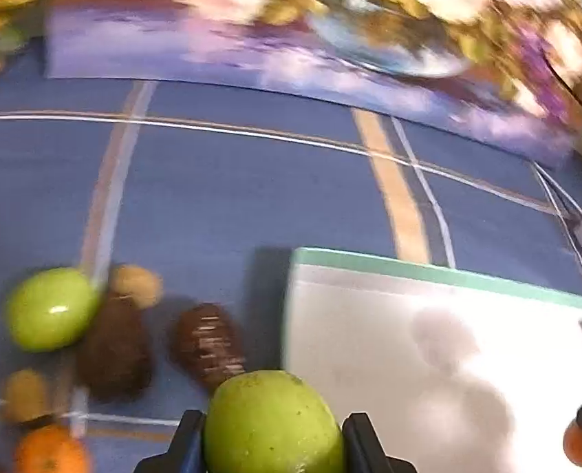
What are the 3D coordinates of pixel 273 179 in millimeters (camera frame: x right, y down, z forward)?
(-12, -42, 306)

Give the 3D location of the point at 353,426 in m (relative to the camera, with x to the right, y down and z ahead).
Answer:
(0.017, 0.048, 0.100)

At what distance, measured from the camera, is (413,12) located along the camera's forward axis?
342mm

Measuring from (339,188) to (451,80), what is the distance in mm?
194

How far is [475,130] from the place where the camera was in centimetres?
43.0

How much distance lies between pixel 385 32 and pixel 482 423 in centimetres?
33.2

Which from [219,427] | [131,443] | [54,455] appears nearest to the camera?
[219,427]

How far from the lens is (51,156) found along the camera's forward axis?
272mm

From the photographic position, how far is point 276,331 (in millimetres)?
235

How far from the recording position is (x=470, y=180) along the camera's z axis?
38.4 centimetres

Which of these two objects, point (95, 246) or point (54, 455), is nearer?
point (54, 455)

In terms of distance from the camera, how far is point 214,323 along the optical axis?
0.201m

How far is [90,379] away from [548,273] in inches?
14.81

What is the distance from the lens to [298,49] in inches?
14.17

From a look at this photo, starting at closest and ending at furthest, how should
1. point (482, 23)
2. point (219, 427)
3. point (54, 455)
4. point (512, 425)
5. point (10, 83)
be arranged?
point (219, 427) < point (54, 455) < point (512, 425) < point (10, 83) < point (482, 23)

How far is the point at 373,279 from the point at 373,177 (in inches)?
4.24

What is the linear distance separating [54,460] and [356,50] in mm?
385

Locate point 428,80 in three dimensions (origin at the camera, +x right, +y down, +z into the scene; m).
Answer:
(0.136, -0.160, 0.389)

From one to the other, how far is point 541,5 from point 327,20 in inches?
8.94

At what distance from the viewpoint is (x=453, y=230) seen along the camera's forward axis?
324mm

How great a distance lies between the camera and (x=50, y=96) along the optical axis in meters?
0.315

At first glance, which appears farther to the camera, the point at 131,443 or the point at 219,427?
the point at 131,443

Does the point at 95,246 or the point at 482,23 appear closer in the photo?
the point at 95,246
